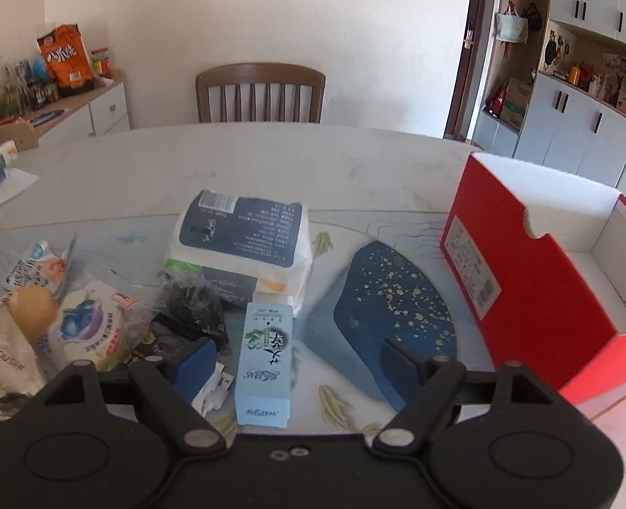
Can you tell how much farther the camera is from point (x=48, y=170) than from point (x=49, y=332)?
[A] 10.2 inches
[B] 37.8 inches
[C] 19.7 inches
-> [A] 10.2 inches
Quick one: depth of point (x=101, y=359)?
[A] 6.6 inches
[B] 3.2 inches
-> [A] 6.6 inches
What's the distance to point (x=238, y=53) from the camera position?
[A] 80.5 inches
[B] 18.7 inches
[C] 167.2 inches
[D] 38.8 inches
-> [D] 38.8 inches
